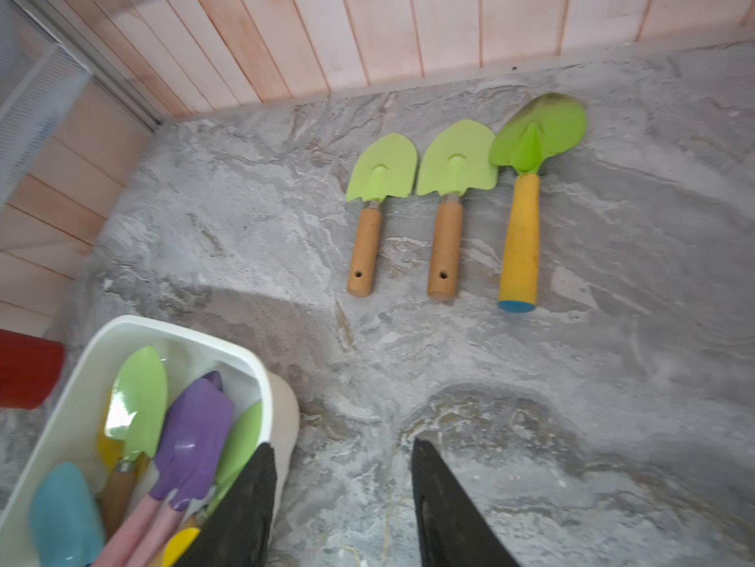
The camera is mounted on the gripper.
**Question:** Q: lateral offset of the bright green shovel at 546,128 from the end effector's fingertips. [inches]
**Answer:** 6 right

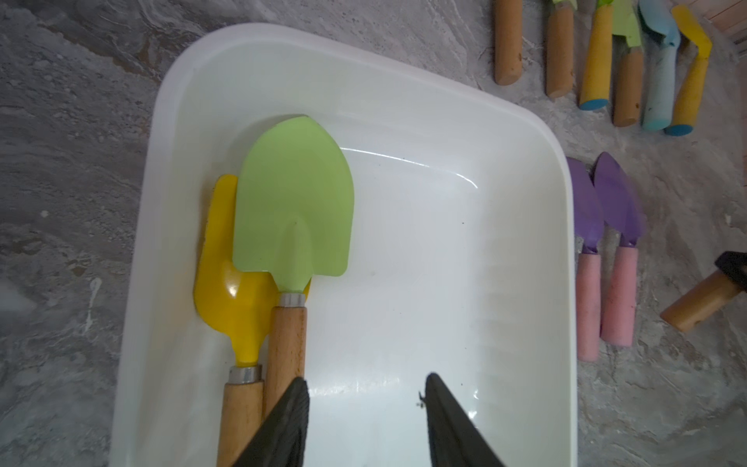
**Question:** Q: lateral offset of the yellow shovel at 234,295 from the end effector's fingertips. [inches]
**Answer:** 3 left

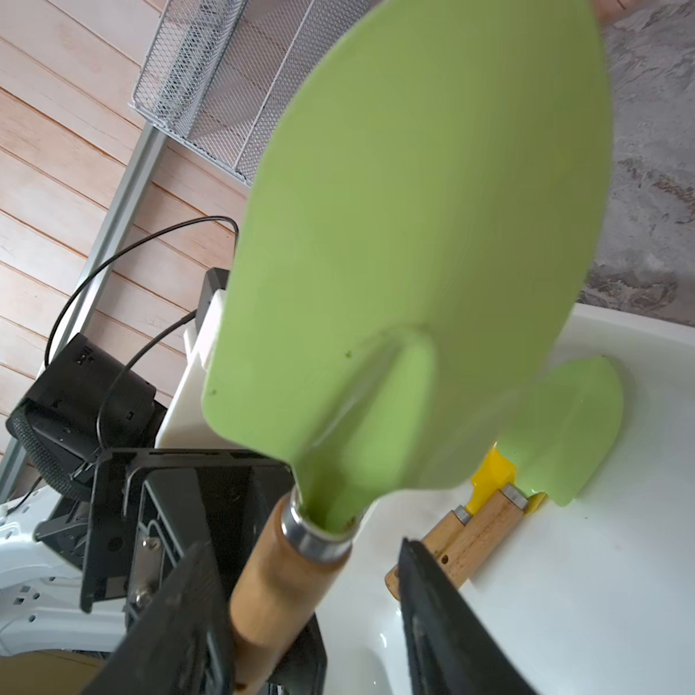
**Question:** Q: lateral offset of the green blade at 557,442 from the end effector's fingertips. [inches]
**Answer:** 7 right

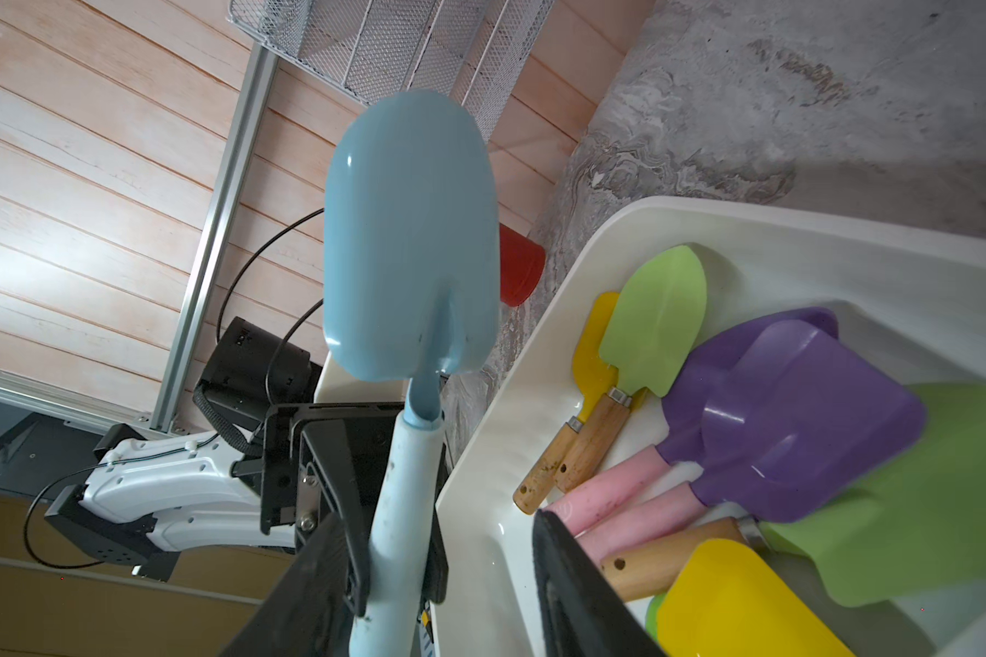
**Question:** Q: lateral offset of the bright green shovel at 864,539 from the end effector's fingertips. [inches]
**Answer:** 7 right

